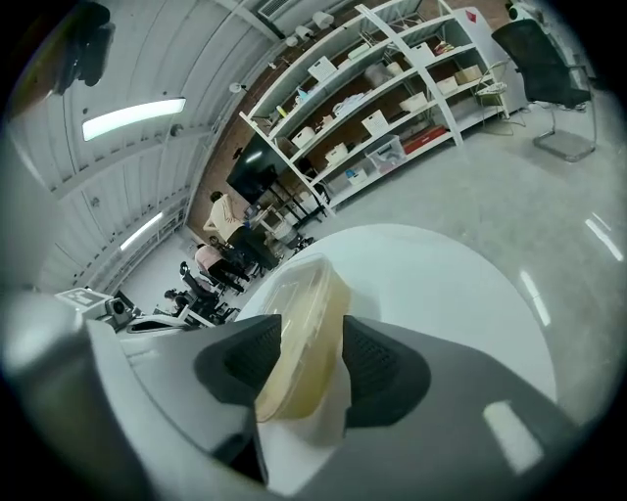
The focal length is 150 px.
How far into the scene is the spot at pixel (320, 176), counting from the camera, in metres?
1.96 metres

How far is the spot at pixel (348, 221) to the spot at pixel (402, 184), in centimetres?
81 centimetres

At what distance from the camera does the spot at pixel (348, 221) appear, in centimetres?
187 centimetres

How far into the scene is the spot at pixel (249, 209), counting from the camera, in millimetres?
3033 millimetres

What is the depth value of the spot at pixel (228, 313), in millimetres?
2078 millimetres

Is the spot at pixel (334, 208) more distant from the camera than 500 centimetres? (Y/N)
N

